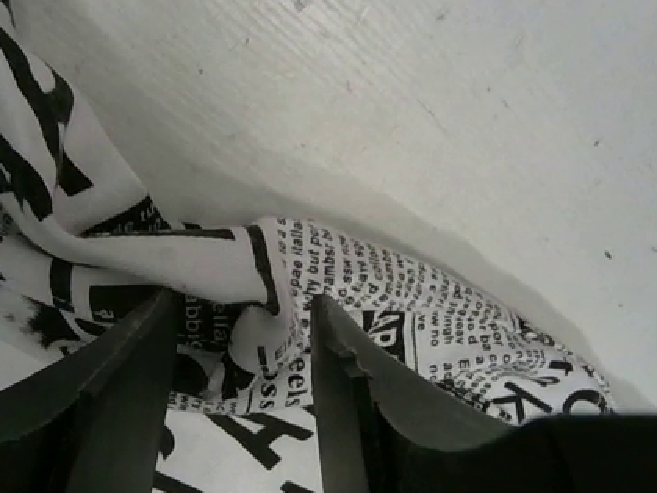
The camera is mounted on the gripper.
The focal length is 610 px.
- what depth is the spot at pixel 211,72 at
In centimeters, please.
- ~19.3 cm
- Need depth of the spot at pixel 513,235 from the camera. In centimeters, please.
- ~24.9 cm
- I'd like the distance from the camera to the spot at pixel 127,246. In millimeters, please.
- ~155 mm
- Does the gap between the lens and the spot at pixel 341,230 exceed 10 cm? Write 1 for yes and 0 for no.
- 1
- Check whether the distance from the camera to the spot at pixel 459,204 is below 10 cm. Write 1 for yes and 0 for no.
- 0
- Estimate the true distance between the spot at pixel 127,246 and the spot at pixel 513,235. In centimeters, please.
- ~15.6 cm
